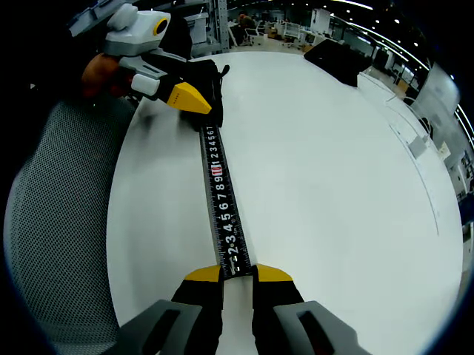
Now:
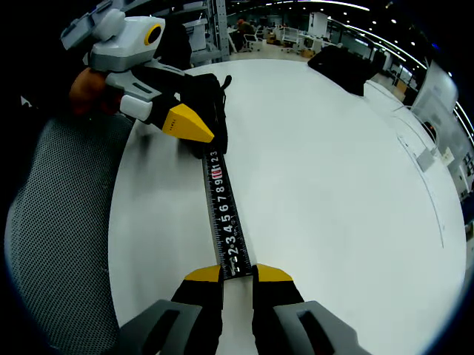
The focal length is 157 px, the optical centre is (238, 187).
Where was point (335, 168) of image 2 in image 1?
[323, 144]
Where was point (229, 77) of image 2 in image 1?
[227, 66]
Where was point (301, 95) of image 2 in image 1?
[294, 83]
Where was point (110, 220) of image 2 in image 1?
[111, 191]
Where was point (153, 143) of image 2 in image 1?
[155, 122]
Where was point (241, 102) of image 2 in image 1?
[238, 87]
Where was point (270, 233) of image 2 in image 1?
[261, 196]
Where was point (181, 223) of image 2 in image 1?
[178, 188]
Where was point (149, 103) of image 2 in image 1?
[157, 81]
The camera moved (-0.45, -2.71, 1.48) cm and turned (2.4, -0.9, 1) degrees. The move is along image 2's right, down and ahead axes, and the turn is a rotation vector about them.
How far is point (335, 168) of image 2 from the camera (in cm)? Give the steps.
Match in image 1: (323, 144)
Lens distortion: too large to triangulate
Estimated depth ≈ 16.2 cm
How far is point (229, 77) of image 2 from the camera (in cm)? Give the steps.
Match in image 1: (227, 66)
Lens distortion: too large to triangulate
Estimated depth ≈ 30.2 cm
